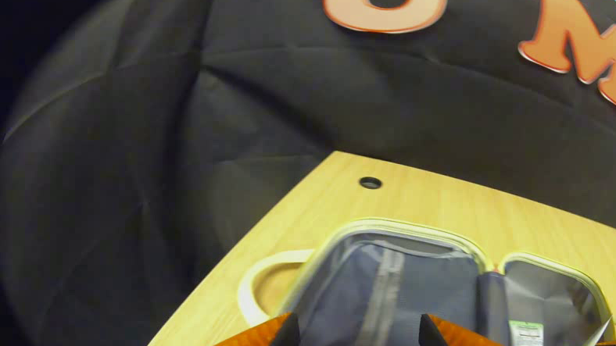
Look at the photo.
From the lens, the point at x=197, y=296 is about 12.5in away.
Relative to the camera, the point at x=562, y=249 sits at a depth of 13.5in.
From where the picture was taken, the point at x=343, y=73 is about 24.1in away.
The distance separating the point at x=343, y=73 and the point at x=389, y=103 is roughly 6.0in.
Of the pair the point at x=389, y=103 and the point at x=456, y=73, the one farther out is the point at x=389, y=103.
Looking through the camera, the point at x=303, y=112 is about 28.7in away.
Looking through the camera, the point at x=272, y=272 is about 13.8in away.
